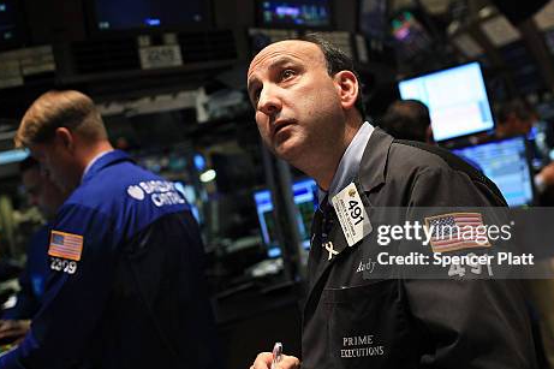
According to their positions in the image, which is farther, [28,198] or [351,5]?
[28,198]

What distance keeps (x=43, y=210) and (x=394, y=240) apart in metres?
2.65

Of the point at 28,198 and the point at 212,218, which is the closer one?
the point at 212,218

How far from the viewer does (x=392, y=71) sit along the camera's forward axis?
3670mm

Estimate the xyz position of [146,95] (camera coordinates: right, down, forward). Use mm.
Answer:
(-624, -425, 3043)

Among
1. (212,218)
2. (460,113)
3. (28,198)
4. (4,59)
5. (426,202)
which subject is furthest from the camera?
(28,198)

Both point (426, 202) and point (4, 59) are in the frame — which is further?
point (4, 59)

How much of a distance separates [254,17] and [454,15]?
5943mm

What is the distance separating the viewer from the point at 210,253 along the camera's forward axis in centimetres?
408

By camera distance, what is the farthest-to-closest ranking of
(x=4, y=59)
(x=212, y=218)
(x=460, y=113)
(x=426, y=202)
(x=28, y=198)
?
(x=28, y=198)
(x=212, y=218)
(x=460, y=113)
(x=4, y=59)
(x=426, y=202)

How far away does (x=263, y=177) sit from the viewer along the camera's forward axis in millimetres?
3925

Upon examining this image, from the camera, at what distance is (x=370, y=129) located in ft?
4.19

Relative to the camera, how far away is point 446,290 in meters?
0.97

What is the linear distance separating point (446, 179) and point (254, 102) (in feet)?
1.73

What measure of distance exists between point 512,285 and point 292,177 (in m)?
2.38

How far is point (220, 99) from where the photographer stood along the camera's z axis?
334cm

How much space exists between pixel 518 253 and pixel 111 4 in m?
2.03

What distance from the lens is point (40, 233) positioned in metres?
2.86

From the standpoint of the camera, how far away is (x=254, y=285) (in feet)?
10.8

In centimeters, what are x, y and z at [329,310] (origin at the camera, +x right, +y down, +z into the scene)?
(9, 22, 114)

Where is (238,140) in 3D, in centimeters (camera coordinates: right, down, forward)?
(-22, -26, 365)

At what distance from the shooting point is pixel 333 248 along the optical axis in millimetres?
1194

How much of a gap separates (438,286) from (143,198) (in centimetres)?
120
